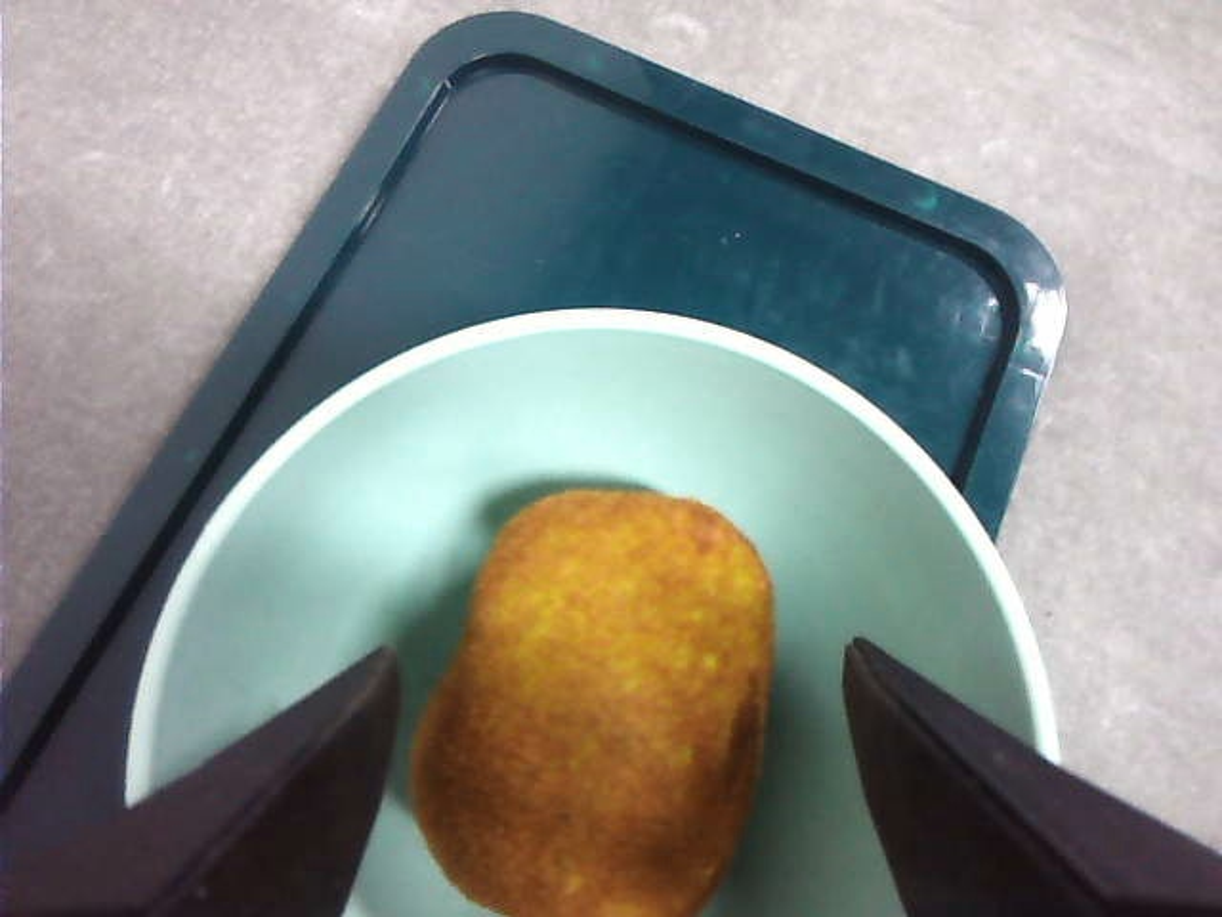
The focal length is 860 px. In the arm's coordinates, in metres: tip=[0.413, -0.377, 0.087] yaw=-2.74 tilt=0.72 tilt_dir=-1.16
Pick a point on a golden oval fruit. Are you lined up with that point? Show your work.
Golden oval fruit: pixel (596, 698)
Where the gripper would land if it went straight down: (632, 671)
Gap right in the picture ≈ -0.005 m
Gap up in the picture ≈ -0.003 m
Picture right, in the arm's axes = (cos(yaw), sin(yaw)) = (cos(-2.74), sin(-2.74)) = (-0.920, -0.391)
Picture up, in the arm's axes = (-sin(yaw), cos(yaw)) = (0.391, -0.920)
Move = gap right · picture right + gap up · picture up = -0.005 · (-0.920, -0.391) + (-0.003) · (0.391, -0.920) = (0.003, 0.005) m
Target = tip + move = (0.413, -0.377) + (0.003, 0.005) = (0.416, -0.372) m
Distance to move = √(0.003² + 0.005²) = 0.006 m
Lined up (within 0.02 m)? 0.006 < 0.02, so yes
